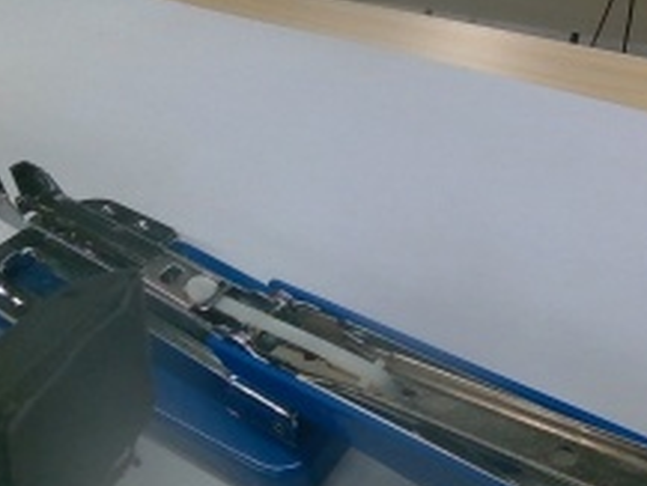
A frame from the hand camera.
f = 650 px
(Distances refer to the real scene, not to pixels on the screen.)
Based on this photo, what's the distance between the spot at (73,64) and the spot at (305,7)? ~17.0cm
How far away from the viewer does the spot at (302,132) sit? ~28.4cm
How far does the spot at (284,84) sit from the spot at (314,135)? ~5.3cm
